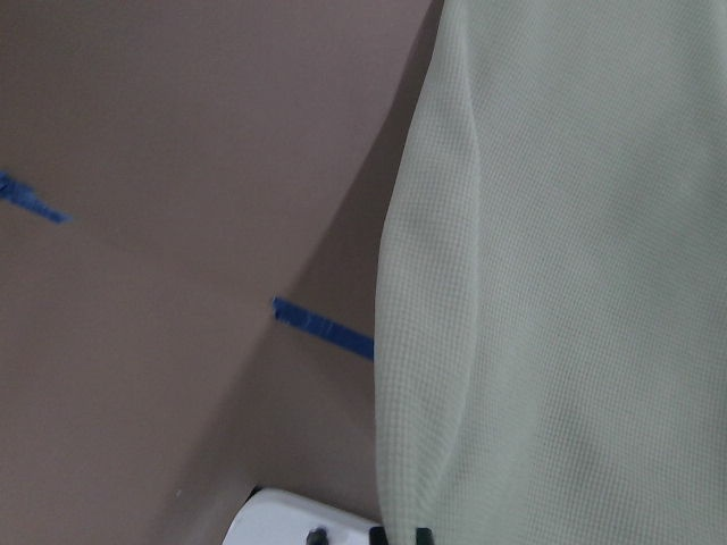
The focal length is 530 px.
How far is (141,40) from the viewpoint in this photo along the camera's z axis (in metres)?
0.24

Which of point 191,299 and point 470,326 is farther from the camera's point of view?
point 191,299

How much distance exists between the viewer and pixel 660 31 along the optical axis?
262 mm

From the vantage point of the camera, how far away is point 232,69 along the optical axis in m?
0.24

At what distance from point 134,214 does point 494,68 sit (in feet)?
0.59

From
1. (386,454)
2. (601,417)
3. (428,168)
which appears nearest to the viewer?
(386,454)

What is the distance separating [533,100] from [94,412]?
25.3 centimetres

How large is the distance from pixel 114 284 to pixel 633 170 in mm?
255

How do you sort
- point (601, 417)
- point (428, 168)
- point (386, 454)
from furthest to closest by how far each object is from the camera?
point (601, 417), point (428, 168), point (386, 454)

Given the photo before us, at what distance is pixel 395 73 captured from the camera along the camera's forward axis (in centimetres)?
25.1

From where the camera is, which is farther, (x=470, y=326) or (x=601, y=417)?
(x=601, y=417)

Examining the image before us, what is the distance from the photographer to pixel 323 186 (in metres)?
0.25

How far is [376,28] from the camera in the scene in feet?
0.81

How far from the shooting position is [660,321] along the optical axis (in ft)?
0.84

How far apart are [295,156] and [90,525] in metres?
0.20

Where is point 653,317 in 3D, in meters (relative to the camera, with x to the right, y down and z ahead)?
(0.141, 0.020, 0.257)

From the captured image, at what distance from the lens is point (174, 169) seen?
0.24m

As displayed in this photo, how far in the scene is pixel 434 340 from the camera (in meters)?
0.18

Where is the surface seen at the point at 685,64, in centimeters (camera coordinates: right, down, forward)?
(16.1, -10.6, 26.4)

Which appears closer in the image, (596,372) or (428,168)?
(428,168)

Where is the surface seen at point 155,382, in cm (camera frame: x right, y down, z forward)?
(-9.7, 4.9, 24.5)

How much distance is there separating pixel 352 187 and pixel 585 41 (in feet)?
0.44

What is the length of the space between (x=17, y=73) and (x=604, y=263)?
0.932 feet
